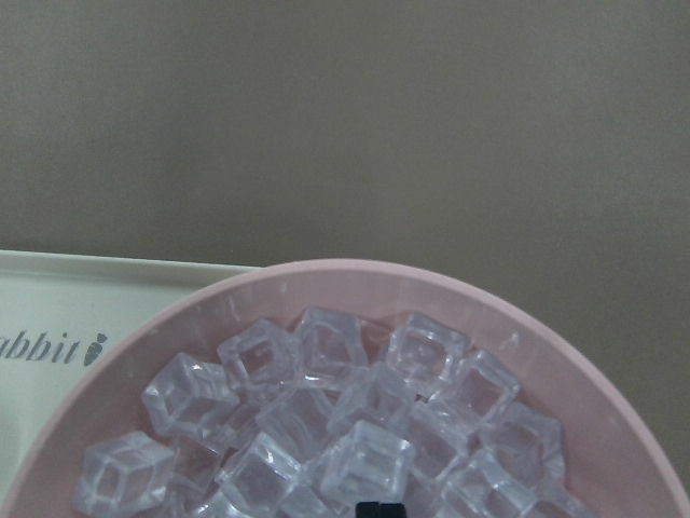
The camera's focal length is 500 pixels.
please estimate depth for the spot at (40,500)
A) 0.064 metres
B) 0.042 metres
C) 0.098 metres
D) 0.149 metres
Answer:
D) 0.149 metres
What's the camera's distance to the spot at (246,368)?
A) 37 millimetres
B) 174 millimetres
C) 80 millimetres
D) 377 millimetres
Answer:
B) 174 millimetres
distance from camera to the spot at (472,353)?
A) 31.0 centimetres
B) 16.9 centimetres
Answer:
B) 16.9 centimetres
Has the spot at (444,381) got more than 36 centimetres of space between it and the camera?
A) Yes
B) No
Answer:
B) No
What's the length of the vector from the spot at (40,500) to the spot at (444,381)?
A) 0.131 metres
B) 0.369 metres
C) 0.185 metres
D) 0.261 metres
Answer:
A) 0.131 metres
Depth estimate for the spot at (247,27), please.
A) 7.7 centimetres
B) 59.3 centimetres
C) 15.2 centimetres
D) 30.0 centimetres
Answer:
D) 30.0 centimetres
